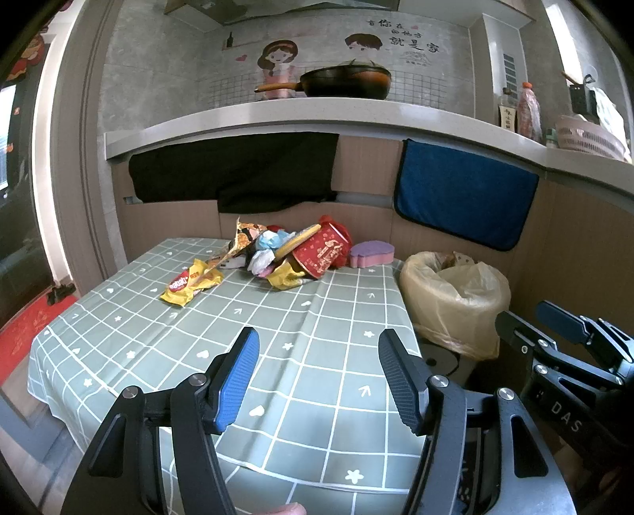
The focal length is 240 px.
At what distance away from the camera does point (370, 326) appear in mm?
322

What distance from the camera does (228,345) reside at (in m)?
0.274

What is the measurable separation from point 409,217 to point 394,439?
0.446m

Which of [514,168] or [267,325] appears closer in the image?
[267,325]

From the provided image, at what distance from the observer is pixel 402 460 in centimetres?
14.8

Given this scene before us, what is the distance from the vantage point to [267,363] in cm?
25.5

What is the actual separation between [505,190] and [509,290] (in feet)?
0.792

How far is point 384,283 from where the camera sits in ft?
1.419

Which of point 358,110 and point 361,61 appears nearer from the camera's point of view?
point 358,110

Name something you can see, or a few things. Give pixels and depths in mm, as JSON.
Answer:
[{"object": "yellow snack wrapper", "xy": [190, 282], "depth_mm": 372}, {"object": "green checked table", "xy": [277, 357], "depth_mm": 264}, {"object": "pan", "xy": [345, 81], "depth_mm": 553}, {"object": "yellowish bag", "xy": [456, 297], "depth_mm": 343}, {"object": "red paper cup", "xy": [323, 254], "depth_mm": 410}, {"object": "blue towel", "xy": [464, 198], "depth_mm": 460}]

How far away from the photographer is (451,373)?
15.24 inches

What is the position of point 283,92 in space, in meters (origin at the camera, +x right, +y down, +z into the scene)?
(-0.150, -0.778, 0.872)

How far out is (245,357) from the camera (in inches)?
3.74

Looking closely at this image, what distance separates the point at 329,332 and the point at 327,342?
0.067ft

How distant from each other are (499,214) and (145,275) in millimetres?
797

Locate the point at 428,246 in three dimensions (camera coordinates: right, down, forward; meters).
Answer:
(0.260, -0.049, 0.531)

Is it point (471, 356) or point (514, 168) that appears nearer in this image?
point (471, 356)

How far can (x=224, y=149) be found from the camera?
50.5 centimetres
